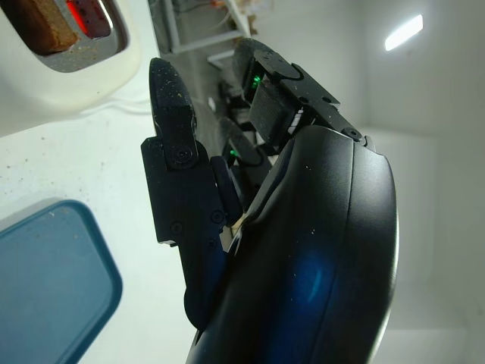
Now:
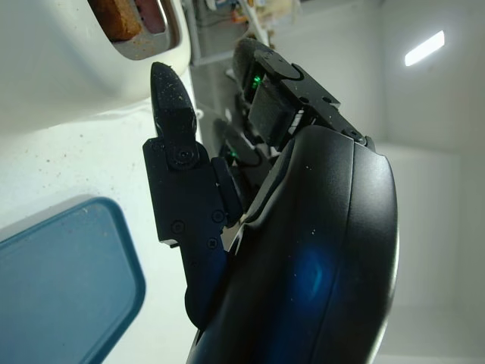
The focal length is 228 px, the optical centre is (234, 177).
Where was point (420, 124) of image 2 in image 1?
[400, 109]
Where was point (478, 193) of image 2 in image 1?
[454, 174]
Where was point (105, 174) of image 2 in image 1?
[72, 175]
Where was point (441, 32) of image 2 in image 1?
[419, 16]
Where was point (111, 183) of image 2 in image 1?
[79, 184]
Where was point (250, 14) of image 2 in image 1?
[228, 0]
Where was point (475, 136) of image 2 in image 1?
[452, 118]
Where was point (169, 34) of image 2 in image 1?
[116, 37]
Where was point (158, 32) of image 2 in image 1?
[102, 36]
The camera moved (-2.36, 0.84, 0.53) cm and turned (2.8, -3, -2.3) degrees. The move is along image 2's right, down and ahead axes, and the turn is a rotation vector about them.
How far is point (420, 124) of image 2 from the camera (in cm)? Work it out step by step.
Match in image 1: (400, 109)
Lens distortion: small
With the camera's turn undone = (400, 109) rotated by (-2.8, 3, 2.3) degrees = (419, 126)
Parallax in y = 126 − 124 = 2 px, too small to triangulate
Estimated depth ≈ 283.9 cm
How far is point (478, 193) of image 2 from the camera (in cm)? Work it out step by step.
Match in image 1: (454, 174)
Lens distortion: too large to triangulate
Estimated depth ≈ 235.6 cm
